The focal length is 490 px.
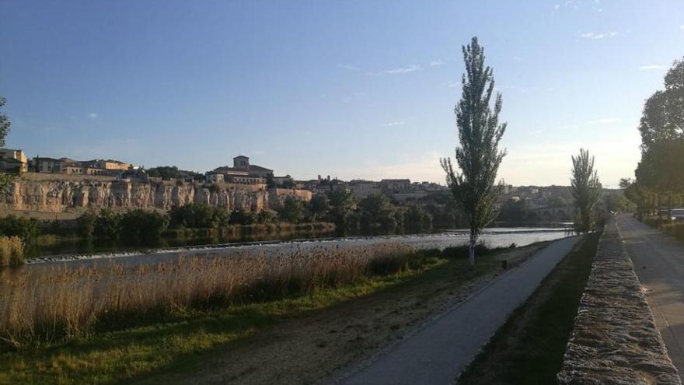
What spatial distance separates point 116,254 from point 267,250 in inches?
483

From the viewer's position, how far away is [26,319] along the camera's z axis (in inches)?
403

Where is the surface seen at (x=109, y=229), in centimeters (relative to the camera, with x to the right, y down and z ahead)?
(-3199, 514, 6712)

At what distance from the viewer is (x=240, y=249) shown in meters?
43.1

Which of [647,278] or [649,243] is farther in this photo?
[649,243]

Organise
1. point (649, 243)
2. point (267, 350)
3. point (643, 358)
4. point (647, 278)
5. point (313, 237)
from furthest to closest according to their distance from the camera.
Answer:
point (313, 237) > point (649, 243) > point (647, 278) > point (267, 350) > point (643, 358)

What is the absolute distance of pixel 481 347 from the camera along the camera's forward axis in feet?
27.2

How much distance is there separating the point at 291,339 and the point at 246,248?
113 ft

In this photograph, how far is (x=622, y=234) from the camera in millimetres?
38656

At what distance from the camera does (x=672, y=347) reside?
7.68 metres

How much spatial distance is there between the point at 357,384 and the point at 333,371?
1191 millimetres

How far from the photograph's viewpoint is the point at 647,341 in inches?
223

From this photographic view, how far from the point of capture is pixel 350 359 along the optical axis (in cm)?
833

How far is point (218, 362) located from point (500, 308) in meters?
7.00

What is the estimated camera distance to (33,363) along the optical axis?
342 inches

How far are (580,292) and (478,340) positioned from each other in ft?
18.8

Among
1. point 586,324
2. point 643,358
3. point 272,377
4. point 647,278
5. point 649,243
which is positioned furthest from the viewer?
point 649,243

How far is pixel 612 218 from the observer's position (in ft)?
227

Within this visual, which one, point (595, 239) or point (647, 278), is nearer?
point (647, 278)

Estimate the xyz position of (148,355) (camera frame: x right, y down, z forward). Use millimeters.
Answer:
(-3580, 3011, 9023)

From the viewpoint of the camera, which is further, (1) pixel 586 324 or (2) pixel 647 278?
(2) pixel 647 278

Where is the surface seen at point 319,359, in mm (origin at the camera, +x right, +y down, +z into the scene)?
(-399, 2907, 8469)

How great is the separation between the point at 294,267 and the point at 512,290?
7.15 m
